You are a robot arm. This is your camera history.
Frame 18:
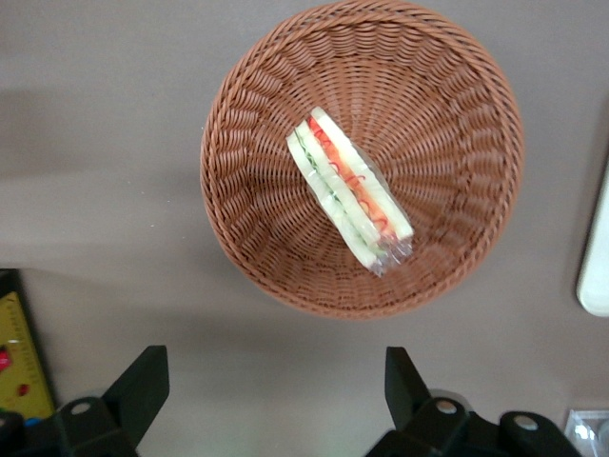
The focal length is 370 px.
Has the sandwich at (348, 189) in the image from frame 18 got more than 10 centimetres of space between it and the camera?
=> Yes.
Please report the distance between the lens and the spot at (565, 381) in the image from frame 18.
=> I'd say 47.7 centimetres.
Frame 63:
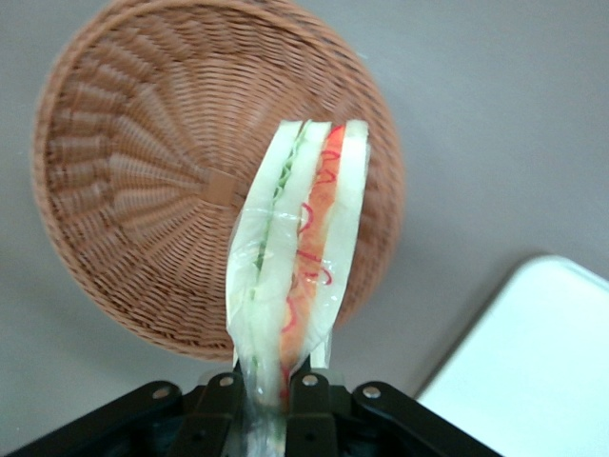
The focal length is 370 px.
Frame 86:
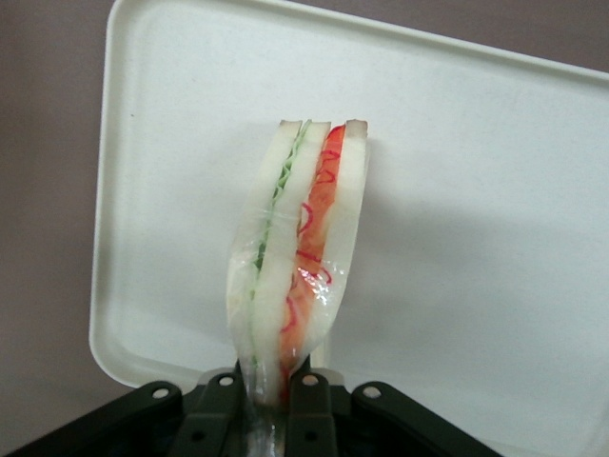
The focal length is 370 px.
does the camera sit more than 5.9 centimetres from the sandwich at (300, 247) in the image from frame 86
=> Yes.
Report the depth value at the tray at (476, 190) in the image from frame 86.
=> 22.1 centimetres.
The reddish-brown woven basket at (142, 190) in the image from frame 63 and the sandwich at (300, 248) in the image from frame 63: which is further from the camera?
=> The reddish-brown woven basket is deeper.
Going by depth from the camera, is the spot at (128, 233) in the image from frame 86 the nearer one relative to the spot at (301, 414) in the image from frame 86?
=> No.
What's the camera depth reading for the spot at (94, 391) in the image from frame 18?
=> I'd say 49.1 centimetres.
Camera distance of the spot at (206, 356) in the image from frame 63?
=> Somewhere near 32.3 centimetres.
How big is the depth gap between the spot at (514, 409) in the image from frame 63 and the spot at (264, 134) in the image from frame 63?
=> By about 6.1 centimetres.
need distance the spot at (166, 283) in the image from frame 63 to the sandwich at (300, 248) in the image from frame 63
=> Just about 24.7 centimetres.
